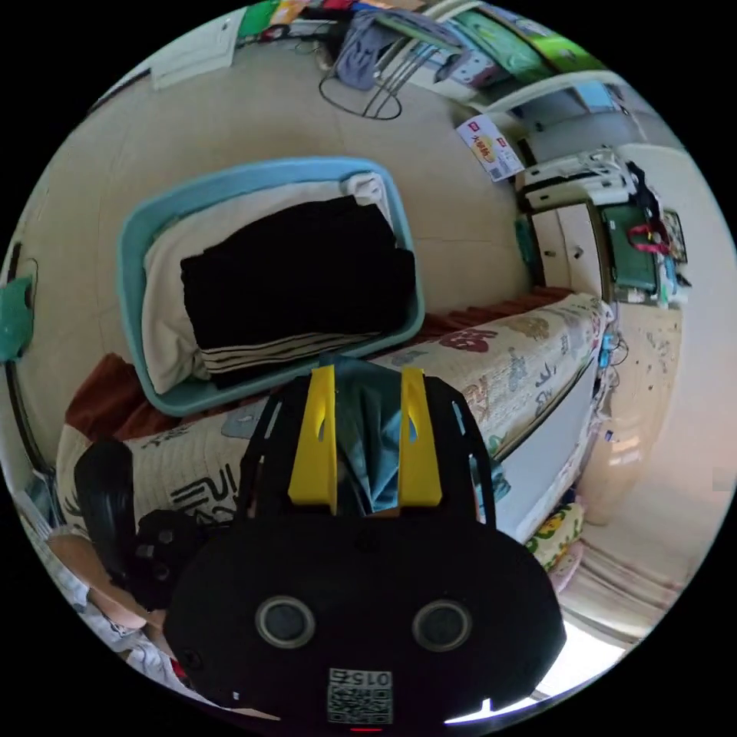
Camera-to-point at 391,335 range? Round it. The point at 391,335 lies at roughly 18 inches from the camera.
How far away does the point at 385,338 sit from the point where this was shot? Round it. The point at 385,338 is at a depth of 17 inches.
